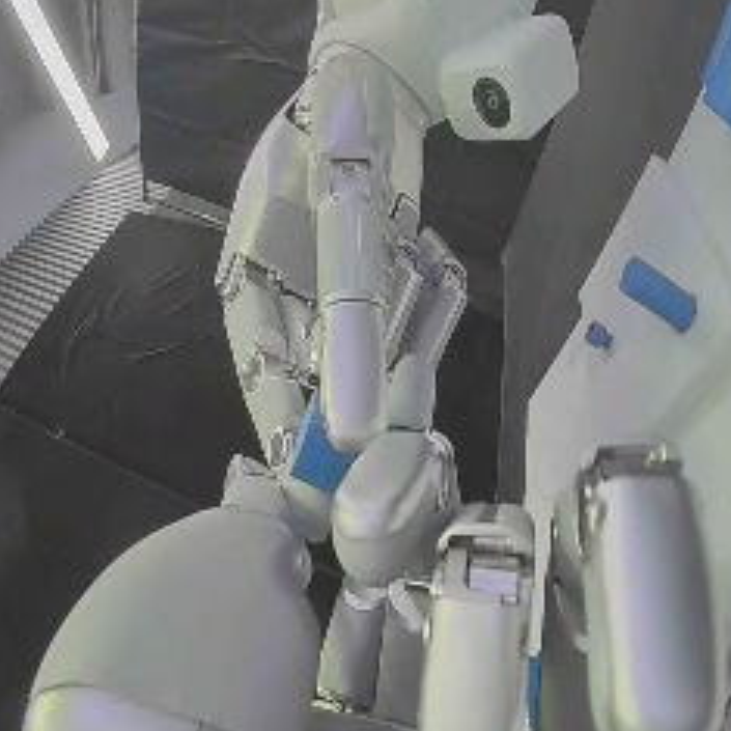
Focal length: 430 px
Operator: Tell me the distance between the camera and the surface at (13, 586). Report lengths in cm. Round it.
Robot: As far as I can tell, the surface at (13, 586) is 58cm from the camera.
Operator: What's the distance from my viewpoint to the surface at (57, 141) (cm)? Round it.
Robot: The range from the camera to the surface at (57, 141) is 166cm.
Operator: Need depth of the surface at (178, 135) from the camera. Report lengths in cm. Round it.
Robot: The camera sees the surface at (178, 135) at a depth of 116cm.
